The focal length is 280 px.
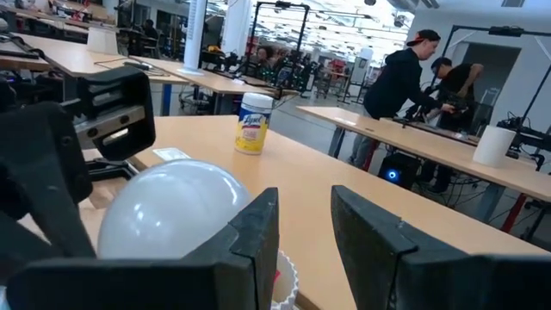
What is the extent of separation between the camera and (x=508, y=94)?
3.554m

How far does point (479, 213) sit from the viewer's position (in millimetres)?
2119

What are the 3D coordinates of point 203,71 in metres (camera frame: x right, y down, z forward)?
(-0.793, -0.909, 3.128)

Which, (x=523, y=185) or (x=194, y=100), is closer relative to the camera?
(x=523, y=185)

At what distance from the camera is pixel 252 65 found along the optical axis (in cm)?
355.1

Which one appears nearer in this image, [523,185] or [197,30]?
[523,185]

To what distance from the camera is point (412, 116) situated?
2.817m

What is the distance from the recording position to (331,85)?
17.087 feet

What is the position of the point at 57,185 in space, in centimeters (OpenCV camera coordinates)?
(-8.7, 1.3, 11.1)

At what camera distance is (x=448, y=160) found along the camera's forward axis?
165.5cm

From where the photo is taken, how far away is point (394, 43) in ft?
15.974

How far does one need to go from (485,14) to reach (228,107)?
3997 millimetres

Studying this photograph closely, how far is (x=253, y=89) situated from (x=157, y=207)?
9.135 feet

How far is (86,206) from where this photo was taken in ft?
1.751

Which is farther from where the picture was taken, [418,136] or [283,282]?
[418,136]

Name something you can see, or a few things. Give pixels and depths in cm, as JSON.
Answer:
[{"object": "globe", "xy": [164, 214], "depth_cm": 11.0}]

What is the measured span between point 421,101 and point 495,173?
4.307ft

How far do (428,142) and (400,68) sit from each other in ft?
2.885
